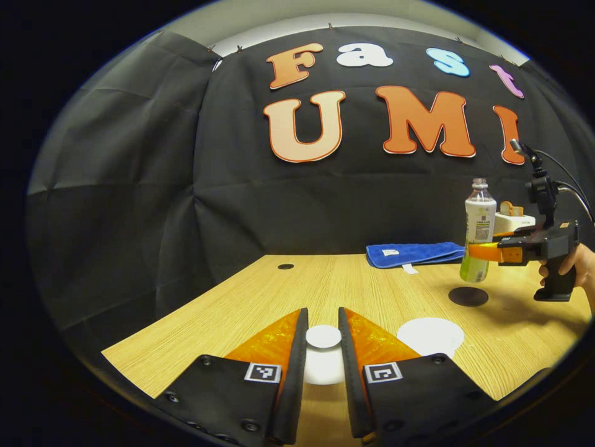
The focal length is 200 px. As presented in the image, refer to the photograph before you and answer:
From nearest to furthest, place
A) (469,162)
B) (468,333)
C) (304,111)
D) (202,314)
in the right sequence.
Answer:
1. (468,333)
2. (202,314)
3. (469,162)
4. (304,111)

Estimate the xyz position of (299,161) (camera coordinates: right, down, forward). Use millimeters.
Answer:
(2, -257, 689)

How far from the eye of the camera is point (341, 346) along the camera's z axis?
94mm

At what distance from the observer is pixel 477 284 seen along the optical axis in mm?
308

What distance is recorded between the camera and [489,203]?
0.213 m

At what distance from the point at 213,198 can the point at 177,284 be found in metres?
0.390

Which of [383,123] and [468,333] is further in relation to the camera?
[383,123]

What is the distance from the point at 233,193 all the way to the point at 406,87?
82.4cm

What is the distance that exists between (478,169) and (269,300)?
81.6cm

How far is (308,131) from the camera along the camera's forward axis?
0.653 meters

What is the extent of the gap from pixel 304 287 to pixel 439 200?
55.5cm

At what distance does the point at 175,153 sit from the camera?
23.05 inches

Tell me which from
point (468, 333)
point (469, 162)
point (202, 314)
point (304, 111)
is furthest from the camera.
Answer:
point (304, 111)

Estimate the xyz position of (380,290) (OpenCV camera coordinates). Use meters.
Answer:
(0.196, 0.183, 0.422)

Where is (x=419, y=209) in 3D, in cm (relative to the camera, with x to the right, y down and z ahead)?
(42.1, -5.8, 59.5)

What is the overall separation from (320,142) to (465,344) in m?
0.744

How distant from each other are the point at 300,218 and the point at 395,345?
66.6cm

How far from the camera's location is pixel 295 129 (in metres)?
0.665

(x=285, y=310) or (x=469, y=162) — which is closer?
(x=285, y=310)

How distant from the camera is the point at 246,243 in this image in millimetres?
797

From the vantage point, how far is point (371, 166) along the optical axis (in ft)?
2.022

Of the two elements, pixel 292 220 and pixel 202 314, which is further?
pixel 292 220

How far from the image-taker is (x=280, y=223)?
0.766 meters
